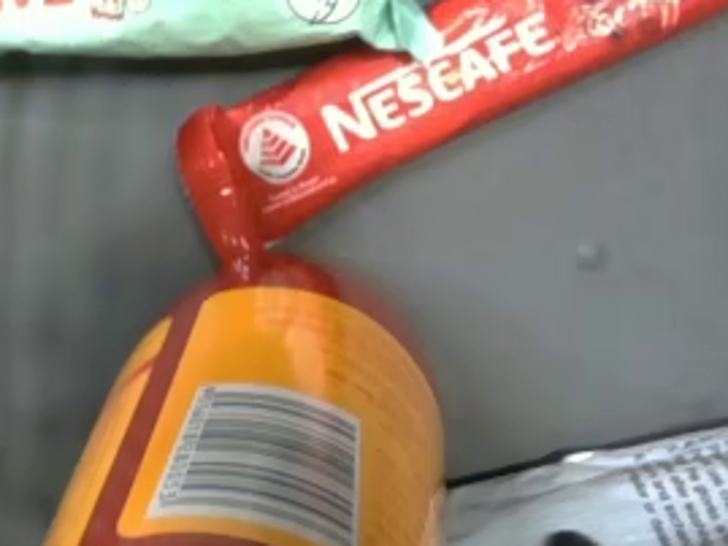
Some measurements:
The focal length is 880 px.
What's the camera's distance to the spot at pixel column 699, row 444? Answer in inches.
Roughly 7.6 in
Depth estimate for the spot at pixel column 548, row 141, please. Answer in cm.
Roughly 19.0 cm
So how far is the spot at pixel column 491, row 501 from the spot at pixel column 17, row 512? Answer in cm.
Roughly 11.3 cm
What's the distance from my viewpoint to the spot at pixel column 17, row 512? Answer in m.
Roughly 0.207 m
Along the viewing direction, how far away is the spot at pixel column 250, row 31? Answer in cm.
Roughly 16.0 cm
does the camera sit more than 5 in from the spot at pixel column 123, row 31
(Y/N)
Y
